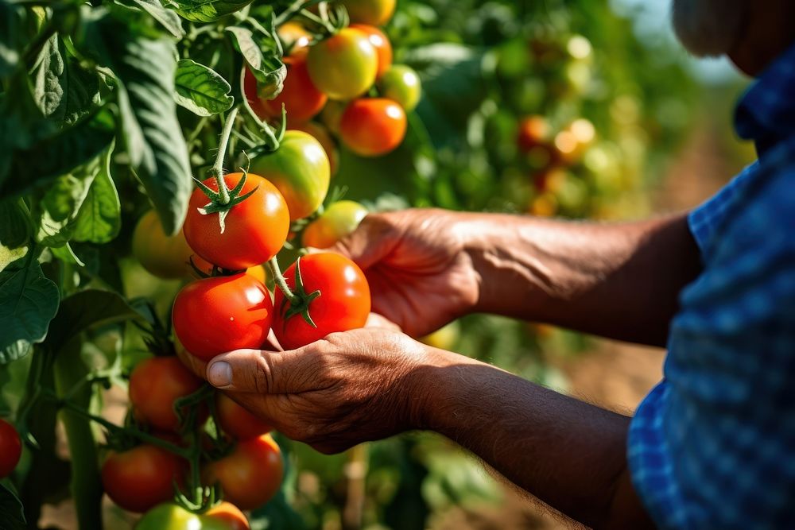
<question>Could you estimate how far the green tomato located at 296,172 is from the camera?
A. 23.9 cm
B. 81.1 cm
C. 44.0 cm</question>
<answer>B</answer>
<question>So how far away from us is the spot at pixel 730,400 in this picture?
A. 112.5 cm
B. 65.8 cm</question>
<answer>B</answer>
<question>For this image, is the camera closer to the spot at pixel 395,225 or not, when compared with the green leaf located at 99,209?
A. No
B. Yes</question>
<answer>A</answer>
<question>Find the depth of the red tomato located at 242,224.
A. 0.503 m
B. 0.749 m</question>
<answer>B</answer>
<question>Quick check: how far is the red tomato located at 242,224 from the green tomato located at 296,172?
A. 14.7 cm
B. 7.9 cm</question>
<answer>B</answer>
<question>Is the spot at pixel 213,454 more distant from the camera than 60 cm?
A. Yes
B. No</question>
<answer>A</answer>
